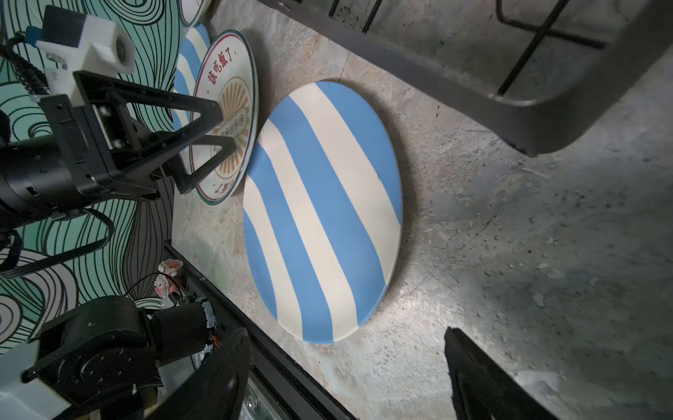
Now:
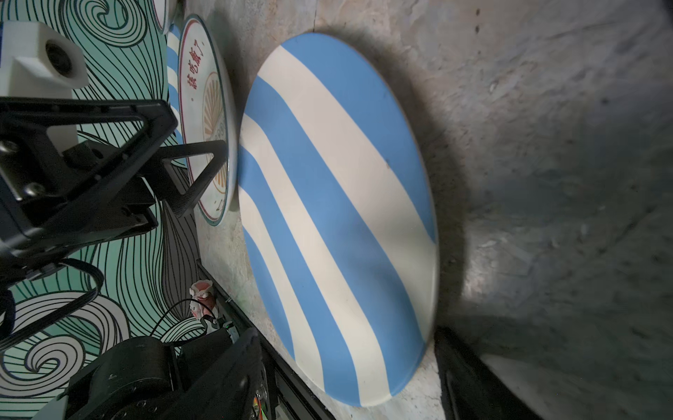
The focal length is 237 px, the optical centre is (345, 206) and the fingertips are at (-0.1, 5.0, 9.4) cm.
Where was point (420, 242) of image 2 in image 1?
[391, 227]
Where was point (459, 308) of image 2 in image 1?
[407, 268]
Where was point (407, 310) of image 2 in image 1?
[378, 270]
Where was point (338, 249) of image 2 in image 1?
[332, 229]
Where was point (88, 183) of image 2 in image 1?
[157, 147]
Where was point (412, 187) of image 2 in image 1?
[391, 192]
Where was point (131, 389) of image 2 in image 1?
[110, 336]
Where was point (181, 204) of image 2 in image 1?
[186, 182]
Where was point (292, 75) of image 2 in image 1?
[319, 104]
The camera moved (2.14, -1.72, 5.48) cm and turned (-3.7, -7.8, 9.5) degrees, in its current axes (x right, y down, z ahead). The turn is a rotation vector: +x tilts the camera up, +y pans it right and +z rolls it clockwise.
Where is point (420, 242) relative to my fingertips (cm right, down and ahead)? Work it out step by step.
In image 1: (391, 227)
Lens distortion: small
Without the rotation = (391, 227) rotated by (3.7, 7.8, -9.5) degrees = (427, 201)
Shift in y = 201 - 242 = -41 px
Pixels from centre = 201 - 206 = -5 px
Depth = (focal length * move down - pixels from centre * move ahead) / shift = (237 * (-1.72) - (-5) * 5.48) / (-41) = (-407.64 - (-27.4)) / (-41) = -380.24 / (-41) = 9.3 cm
Right of the camera = (x - centre x) * depth / focal length = (420 - 345) * 9.3 / 237 = 2.9 cm
Down from the camera = (y - centre y) * depth / focal length = (242 - 206) * 9.3 / 237 = 1.4 cm
Offset = (right, down, depth) - fingertips = (2.9, 1.4, 9.3) - (-0.1, 5.0, 9.4) = (3.0, -3.6, -0.1) cm
Between the fingers? no
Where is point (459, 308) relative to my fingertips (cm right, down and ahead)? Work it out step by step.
In image 1: (407, 268)
Lens distortion: small
Without the rotation = (407, 268) rotated by (3.7, 7.8, -9.5) degrees = (450, 240)
Shift in y = 240 - 308 = -68 px
Pixels from centre = 240 - 206 = 34 px
Depth = (focal length * move down - pixels from centre * move ahead) / shift = (237 * (-1.72) - 34 * 5.48) / (-68) = (-407.64 - 186.32) / (-68) = -593.96 / (-68) = 8.7 cm
Right of the camera: about 4.2 cm
Down from the camera: about 3.5 cm
Offset = (right, down, depth) - fingertips = (4.2, 3.5, 8.7) - (-0.1, 5.0, 9.4) = (4.3, -1.5, -0.7) cm
Between the fingers? maybe
